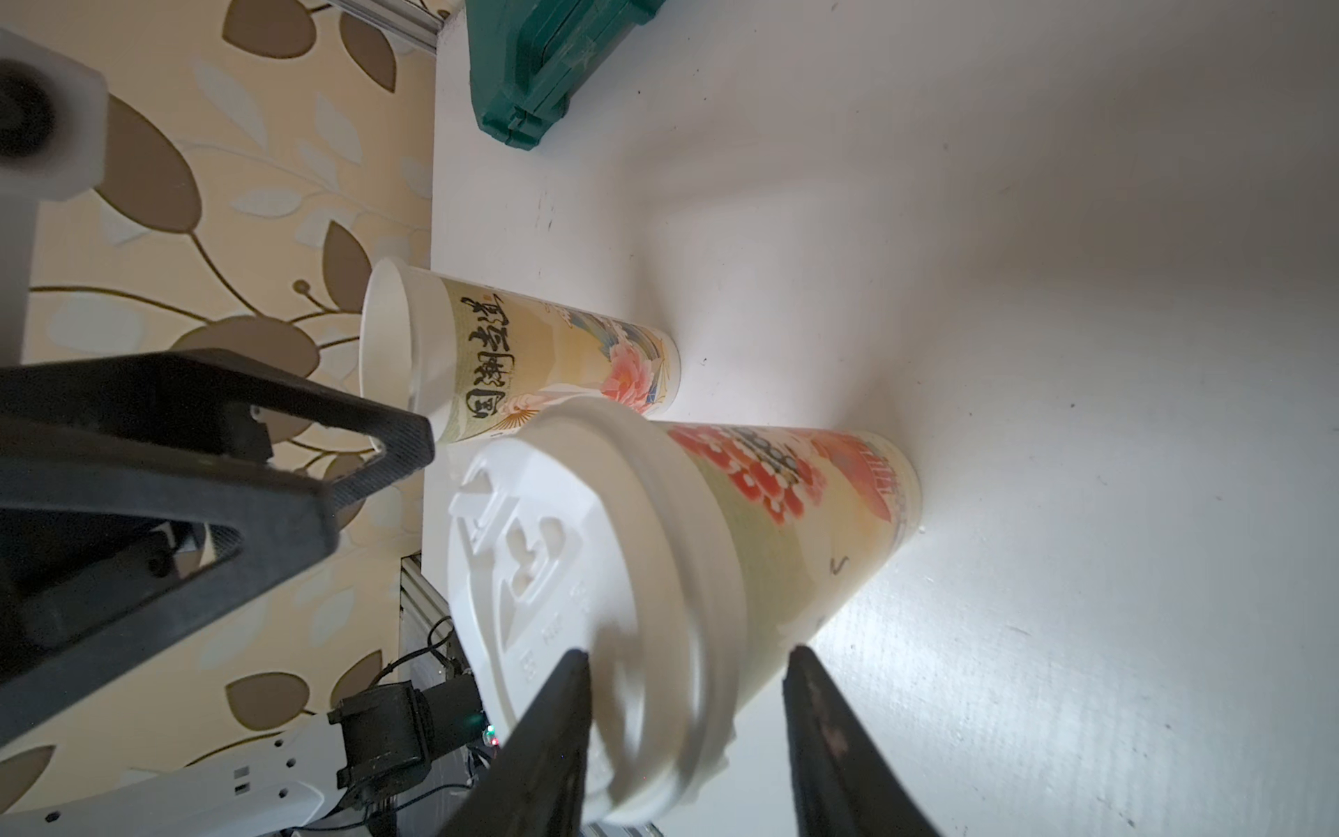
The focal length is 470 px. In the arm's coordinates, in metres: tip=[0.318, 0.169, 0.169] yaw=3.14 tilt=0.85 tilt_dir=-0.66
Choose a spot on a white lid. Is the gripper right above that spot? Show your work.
White lid: pixel (588, 547)
Where the gripper would land: (683, 677)
Error right in the picture ≈ -0.011 m
Error up in the picture ≈ 0.025 m
Picture right, in the arm's axes = (cos(yaw), sin(yaw)) = (cos(3.14), sin(3.14)) = (-1.000, 0.002)
Picture up, in the arm's axes = (-sin(yaw), cos(yaw)) = (-0.002, -1.000)
Move = error right * picture right + error up * picture up = -0.011 * (-1.000, 0.002) + 0.025 * (-0.002, -1.000) = (0.011, -0.025) m
New position = tip + move = (0.318, 0.169) + (0.011, -0.025) = (0.329, 0.144) m
Distance to move = sqrt(0.011^2 + (-0.025)^2) = 0.027 m
Lined up (within 0.02 m)? 0.027 >= 0.02, so no
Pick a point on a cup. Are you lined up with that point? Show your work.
Cup: pixel (471, 356)
Where the gripper would land: (683, 677)
Error right in the picture ≈ -0.148 m
Error up in the picture ≈ 0.075 m
Picture right, in the arm's axes = (cos(yaw), sin(yaw)) = (cos(3.14), sin(3.14)) = (-1.000, 0.002)
Picture up, in the arm's axes = (-sin(yaw), cos(yaw)) = (-0.002, -1.000)
Move = error right * picture right + error up * picture up = -0.148 * (-1.000, 0.002) + 0.075 * (-0.002, -1.000) = (0.148, -0.075) m
New position = tip + move = (0.318, 0.169) + (0.148, -0.075) = (0.466, 0.094) m
Distance to move = sqrt(0.148^2 + (-0.075)^2) = 0.166 m
Lined up (within 0.02 m)? 0.166 >= 0.02, so no
